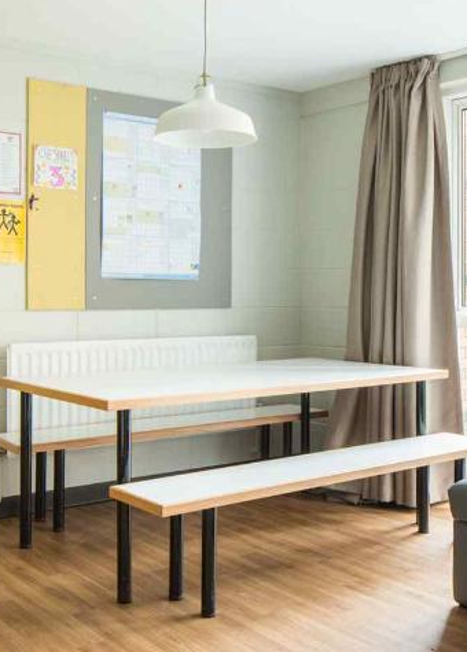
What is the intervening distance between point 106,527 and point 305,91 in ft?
9.79

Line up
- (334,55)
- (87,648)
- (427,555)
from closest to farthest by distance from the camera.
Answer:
(87,648) → (427,555) → (334,55)

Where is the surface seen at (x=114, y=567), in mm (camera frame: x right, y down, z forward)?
(-498, 1016, 3583)

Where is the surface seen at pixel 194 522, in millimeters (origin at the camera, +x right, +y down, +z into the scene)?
(-198, 999, 4331)

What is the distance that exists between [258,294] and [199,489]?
2464 millimetres

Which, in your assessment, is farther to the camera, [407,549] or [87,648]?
[407,549]

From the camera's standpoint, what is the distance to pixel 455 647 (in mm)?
2733

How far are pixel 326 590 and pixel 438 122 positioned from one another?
2582 millimetres

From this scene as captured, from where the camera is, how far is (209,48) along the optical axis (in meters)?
4.52

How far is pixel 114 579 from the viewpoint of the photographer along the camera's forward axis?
3436 millimetres

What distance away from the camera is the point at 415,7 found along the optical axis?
12.6 ft

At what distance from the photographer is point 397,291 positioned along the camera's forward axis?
4.66 meters

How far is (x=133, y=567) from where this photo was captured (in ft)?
11.7

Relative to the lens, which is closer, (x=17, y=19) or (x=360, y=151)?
(x=17, y=19)

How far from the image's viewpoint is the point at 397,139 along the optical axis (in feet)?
15.5

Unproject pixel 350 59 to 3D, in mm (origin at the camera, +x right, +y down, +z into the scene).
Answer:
(645, -1459, 4706)

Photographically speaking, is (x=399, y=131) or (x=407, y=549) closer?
(x=407, y=549)

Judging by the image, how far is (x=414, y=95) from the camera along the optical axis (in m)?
4.61

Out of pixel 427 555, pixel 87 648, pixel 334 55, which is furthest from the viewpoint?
pixel 334 55

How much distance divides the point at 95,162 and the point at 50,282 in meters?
0.70

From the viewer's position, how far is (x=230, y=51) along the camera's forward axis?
4578 millimetres

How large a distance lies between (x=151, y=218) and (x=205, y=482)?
2107 mm

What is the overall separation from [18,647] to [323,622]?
1.03 m
